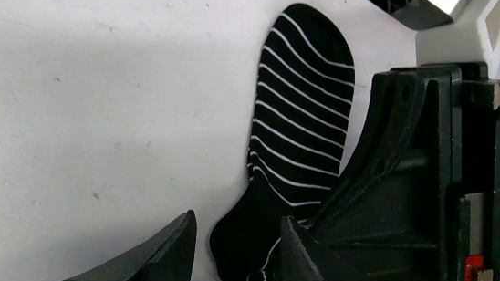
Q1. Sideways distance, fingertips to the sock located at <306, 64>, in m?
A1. 0.040 to the right

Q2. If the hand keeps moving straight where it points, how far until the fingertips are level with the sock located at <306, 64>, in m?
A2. 0.127

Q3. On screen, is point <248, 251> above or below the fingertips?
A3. below

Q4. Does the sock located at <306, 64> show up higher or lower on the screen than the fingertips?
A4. higher

